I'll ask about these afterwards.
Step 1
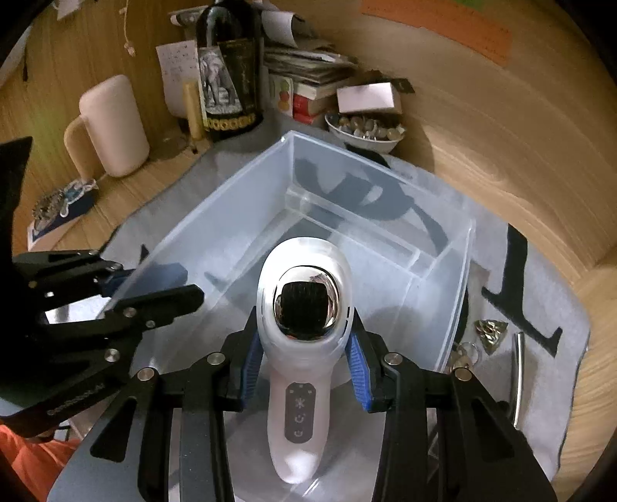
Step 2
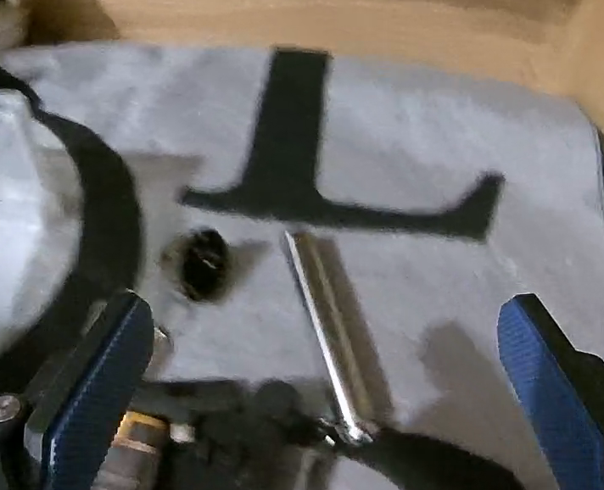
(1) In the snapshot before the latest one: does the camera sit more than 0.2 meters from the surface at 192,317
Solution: no
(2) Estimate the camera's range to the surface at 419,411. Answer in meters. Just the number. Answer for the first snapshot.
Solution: 0.051
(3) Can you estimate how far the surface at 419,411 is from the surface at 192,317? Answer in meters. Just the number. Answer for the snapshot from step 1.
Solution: 0.163
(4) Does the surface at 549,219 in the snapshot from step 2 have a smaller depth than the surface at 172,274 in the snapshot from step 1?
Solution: no
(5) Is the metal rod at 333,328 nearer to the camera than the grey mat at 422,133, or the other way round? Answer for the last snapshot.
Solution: metal rod
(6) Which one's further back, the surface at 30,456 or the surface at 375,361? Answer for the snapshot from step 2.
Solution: surface at 375,361
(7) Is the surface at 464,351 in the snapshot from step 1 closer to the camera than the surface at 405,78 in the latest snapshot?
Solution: yes
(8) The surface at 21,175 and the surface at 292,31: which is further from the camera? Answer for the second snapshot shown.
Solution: surface at 292,31
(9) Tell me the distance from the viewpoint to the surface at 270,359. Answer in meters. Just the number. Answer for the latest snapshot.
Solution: 0.219
